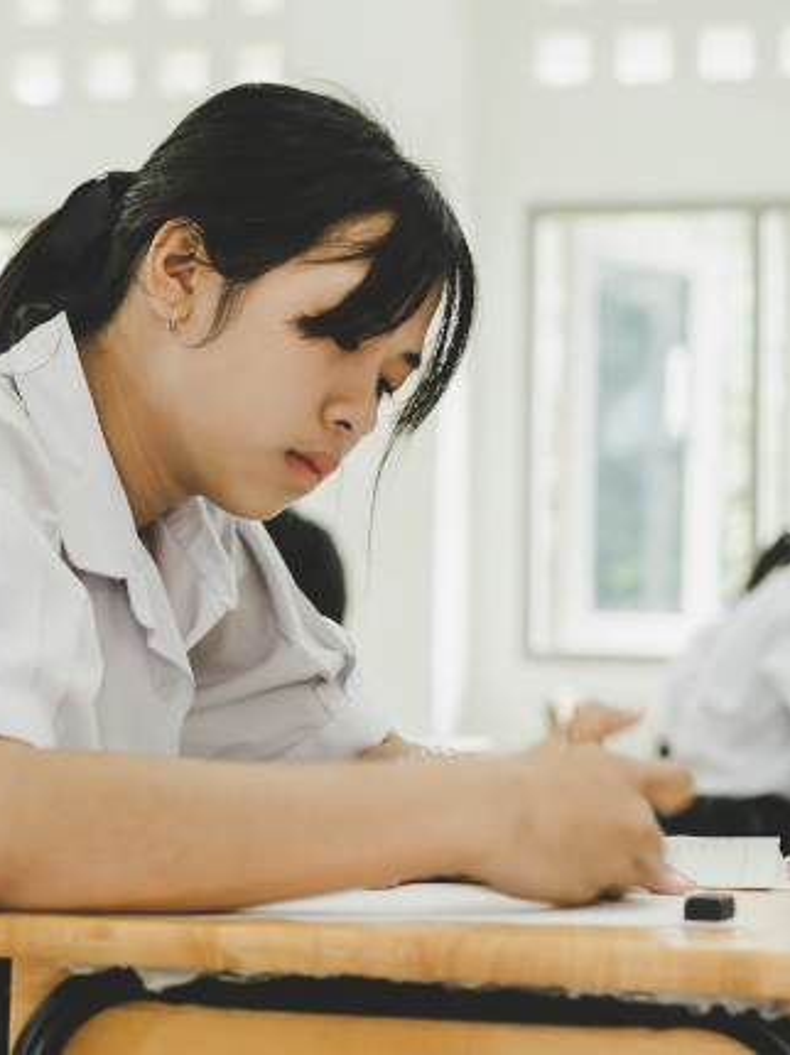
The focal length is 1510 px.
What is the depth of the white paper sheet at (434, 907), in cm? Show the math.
Edges: (236, 913), (687, 920)
Real size ≈ 25.3 cm
Apparent size = √((687 - 236)² + (920 - 913)²) = 451 px
Depth = focal length · real size / apparent size = 1510 · 25.3 / 451 = 84.7 cm
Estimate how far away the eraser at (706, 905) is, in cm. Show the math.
Edges: (683, 907), (735, 907)
Real size ≈ 2.8 cm
Apparent size = 735 - 683 = 52 px
Depth = focal length · real size / apparent size = 1510 · 2.8 / 52 = 81.3 cm
